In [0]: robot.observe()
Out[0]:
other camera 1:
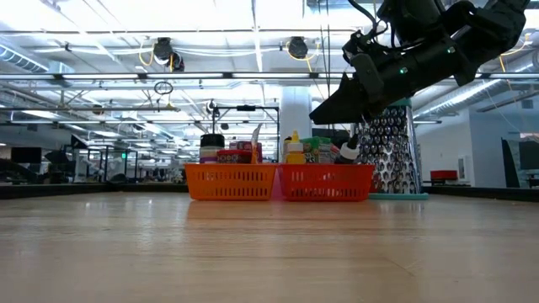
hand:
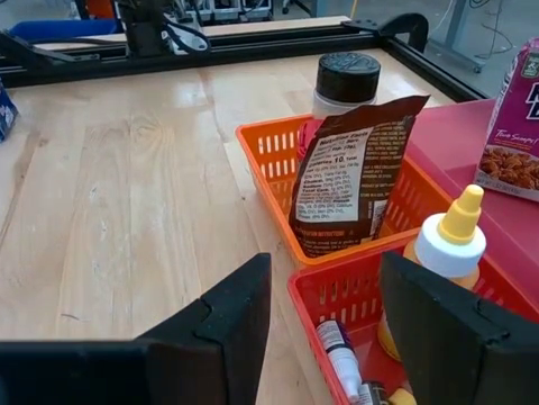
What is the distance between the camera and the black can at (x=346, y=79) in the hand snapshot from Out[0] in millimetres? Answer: About 242 millimeters
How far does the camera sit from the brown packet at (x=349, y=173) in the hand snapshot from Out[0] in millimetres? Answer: About 211 millimeters
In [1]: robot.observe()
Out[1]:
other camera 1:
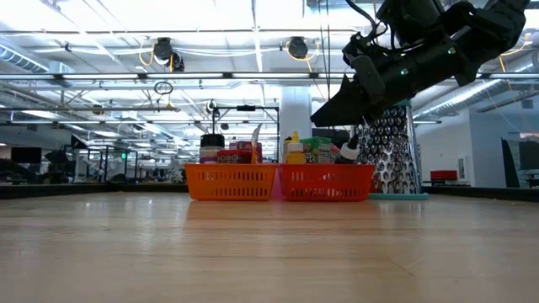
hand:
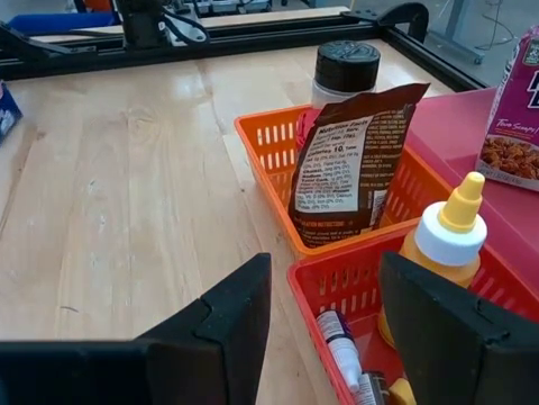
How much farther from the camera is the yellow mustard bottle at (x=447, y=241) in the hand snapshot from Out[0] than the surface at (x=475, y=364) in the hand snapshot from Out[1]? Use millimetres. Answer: 90 millimeters
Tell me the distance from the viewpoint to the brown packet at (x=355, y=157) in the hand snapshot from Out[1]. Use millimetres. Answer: About 208 millimeters
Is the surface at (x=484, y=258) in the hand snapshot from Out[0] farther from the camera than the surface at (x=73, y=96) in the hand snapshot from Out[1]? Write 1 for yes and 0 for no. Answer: 0
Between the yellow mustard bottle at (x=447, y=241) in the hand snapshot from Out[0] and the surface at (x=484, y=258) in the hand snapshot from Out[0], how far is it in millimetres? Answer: About 64 millimeters
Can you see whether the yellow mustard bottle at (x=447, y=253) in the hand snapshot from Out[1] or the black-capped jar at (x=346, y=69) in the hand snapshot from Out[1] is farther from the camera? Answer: The black-capped jar
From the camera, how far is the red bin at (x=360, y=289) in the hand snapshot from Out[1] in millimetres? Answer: About 214 millimeters
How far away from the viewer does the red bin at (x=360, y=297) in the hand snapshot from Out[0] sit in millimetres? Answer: About 213 millimeters
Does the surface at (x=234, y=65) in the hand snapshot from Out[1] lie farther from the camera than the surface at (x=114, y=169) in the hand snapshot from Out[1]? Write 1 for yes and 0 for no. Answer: 1
